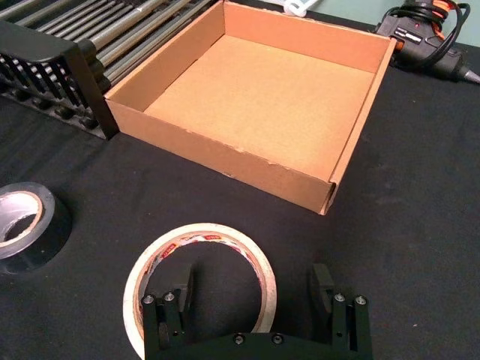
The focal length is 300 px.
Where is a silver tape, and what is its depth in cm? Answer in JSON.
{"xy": [34, 240], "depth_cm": 18.6}
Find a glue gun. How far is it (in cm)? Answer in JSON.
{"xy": [427, 30], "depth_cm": 29.3}
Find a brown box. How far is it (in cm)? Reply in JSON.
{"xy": [217, 150], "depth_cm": 22.0}
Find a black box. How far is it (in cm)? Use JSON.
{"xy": [45, 49], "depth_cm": 19.9}
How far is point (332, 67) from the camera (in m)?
0.324
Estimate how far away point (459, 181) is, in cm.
23.2
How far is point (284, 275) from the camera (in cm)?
19.2
